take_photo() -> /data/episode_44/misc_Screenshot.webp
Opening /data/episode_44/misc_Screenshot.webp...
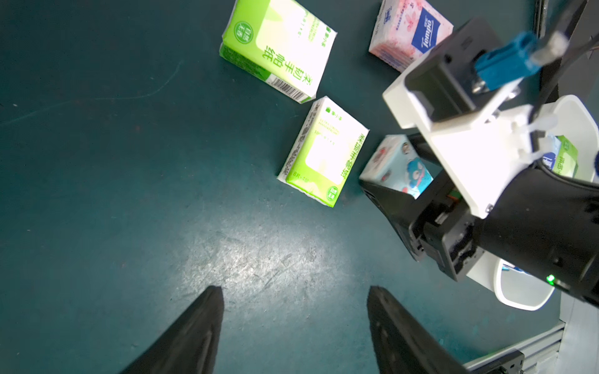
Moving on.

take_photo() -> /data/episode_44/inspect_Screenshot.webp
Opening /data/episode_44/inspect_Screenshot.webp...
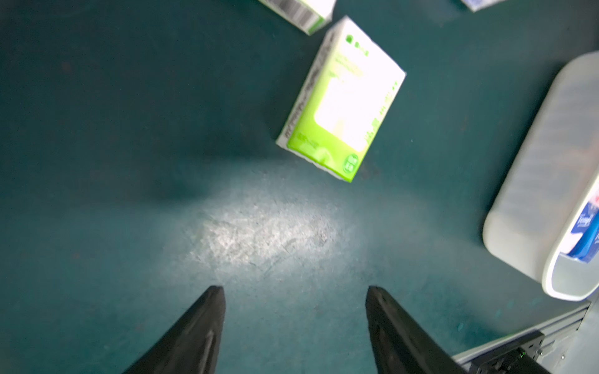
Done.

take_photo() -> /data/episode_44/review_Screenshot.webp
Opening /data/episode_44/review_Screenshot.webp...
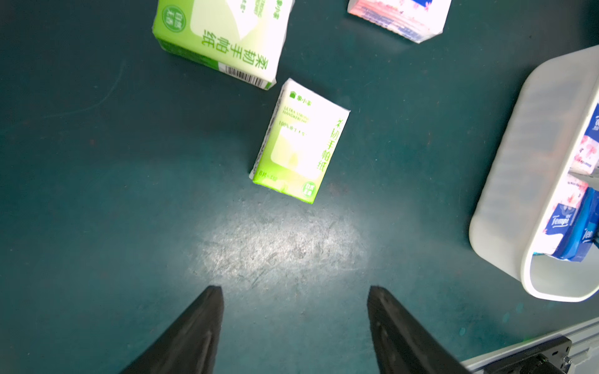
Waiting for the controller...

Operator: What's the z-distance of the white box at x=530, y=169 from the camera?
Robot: 7.8 inches
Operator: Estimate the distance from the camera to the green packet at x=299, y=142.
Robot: 5.9 inches
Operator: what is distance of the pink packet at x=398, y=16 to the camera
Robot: 6.1 inches
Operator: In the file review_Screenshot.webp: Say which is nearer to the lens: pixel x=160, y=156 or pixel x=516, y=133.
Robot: Pixel x=160, y=156
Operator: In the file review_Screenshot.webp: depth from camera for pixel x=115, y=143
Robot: 5.6 inches
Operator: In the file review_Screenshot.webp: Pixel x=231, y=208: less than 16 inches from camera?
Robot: Yes
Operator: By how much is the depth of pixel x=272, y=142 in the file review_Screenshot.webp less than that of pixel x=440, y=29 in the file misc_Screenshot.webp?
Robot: 1.9 inches
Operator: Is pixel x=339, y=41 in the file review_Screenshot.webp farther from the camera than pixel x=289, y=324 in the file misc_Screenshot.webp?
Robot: No
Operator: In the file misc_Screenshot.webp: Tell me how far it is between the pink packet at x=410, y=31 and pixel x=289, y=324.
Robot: 11.0 inches
